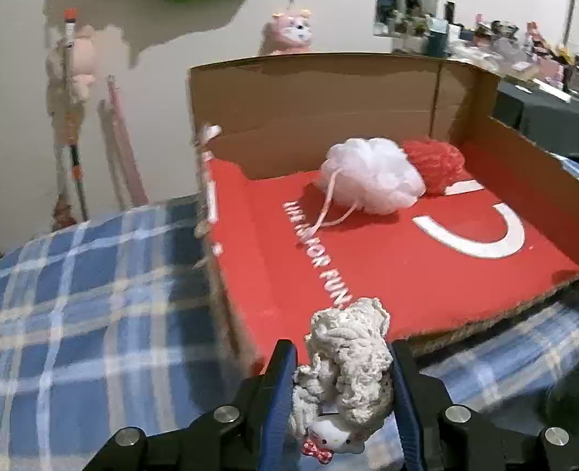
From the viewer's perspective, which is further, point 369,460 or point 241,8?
point 241,8

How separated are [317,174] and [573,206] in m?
0.295

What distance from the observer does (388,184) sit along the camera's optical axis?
0.274 meters

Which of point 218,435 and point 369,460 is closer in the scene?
point 218,435

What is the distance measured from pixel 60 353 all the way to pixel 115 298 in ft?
0.222

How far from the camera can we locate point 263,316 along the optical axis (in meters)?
0.208

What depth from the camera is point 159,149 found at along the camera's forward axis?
1172 mm

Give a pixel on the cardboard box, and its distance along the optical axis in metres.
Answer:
(549,173), 0.288 metres

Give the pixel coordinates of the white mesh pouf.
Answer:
[373, 176]

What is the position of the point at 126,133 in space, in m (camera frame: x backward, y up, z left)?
(-1.061, 0.366, 0.586)

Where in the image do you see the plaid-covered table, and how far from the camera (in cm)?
(71, 298), 25.3 cm

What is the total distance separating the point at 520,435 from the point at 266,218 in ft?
0.926

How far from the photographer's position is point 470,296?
9.16 inches

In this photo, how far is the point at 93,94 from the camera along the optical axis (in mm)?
958

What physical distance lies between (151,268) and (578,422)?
0.335 meters

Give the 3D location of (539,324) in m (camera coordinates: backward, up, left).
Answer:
(-0.205, -0.068, -0.196)

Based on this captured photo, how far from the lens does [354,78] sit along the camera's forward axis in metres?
0.333

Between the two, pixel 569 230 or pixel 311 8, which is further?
pixel 311 8

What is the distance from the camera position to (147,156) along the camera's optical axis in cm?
117.1

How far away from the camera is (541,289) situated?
0.762 ft
